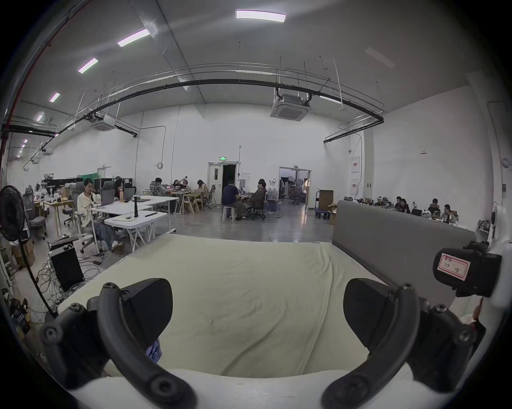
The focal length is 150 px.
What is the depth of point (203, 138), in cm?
677.3
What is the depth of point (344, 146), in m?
7.236
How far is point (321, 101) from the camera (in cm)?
543.9
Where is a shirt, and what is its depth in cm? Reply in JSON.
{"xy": [230, 192], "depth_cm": 413.9}
